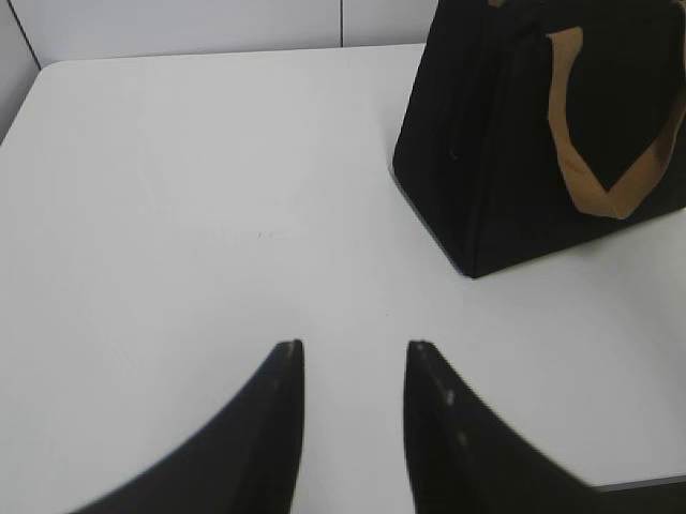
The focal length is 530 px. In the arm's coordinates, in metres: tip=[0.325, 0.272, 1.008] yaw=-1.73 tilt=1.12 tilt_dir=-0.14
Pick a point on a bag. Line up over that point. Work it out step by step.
Bag: pixel (541, 145)
Going straight down, the gripper lands: below the picture
Gap right in the picture ≈ 0.131 m
Gap up in the picture ≈ 0.250 m
Picture right, in the arm's axes = (cos(yaw), sin(yaw)) = (cos(-1.73), sin(-1.73)) = (-0.159, -0.987)
Picture up, in the arm's axes = (-sin(yaw), cos(yaw)) = (0.987, -0.159)
Move = gap right * picture right + gap up * picture up = 0.131 * (-0.159, -0.987) + 0.250 * (0.987, -0.159) = (0.226, -0.169) m
Target = tip + move = (0.325, 0.272) + (0.226, -0.169) = (0.551, 0.103) m
Distance to move = sqrt(0.226^2 + (-0.169)^2) = 0.282 m
Lined up to begin with (within 0.02 m)? 0.282 >= 0.02, so no
